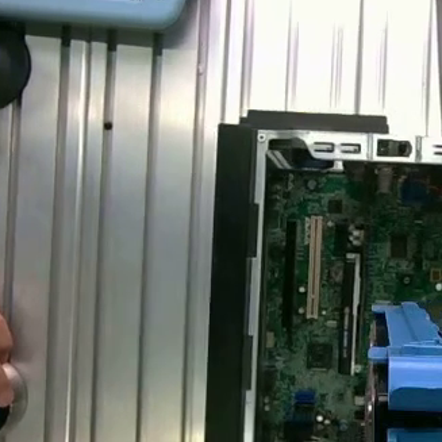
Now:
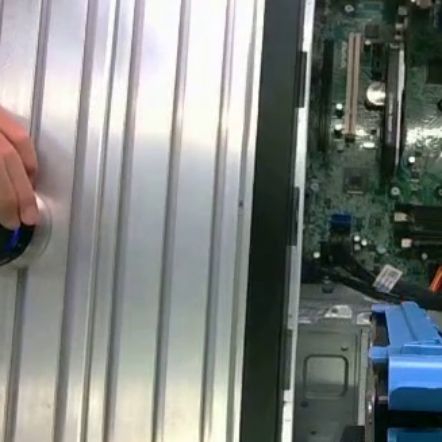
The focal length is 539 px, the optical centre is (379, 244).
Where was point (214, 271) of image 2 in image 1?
[185, 435]
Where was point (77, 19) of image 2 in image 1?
[45, 188]
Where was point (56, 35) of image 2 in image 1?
[24, 205]
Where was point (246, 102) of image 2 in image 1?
hidden
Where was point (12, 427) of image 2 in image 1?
out of view
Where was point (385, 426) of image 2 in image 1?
on the gripper
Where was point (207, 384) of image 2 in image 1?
out of view
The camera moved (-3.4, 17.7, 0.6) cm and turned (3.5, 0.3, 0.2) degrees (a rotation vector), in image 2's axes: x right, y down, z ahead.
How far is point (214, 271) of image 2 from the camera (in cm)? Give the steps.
In image 1: (185, 435)
Lens distortion: small
Corrected for the turn = (185, 435) rotated by (-3.5, -0.3, -0.2) degrees = (178, 474)
Shift in y = 474 - 271 = 203 px
Pixels from centre = 474 - 244 = 230 px
Depth = (focal length * move down - pixels from centre * move ahead) / shift = (539 * 17.7 - 230 * 0.6) / 203 = (9540.3 - 138) / 203 = 9402.3 / 203 = 46.3 cm
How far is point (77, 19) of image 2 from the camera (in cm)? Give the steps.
In image 1: (45, 188)
Lens distortion: small
Corrected for the turn = (45, 188) rotated by (-3.5, -0.3, -0.2) degrees = (42, 222)
Shift in y = 222 - 19 = 203 px
Pixels from centre = 222 - 244 = -22 px
Depth = (focal length * move down - pixels from centre * move ahead) / shift = (539 * 17.7 - (-22) * 0.6) / 203 = (9540.3 - (-13.2)) / 203 = 9553.5 / 203 = 47.1 cm
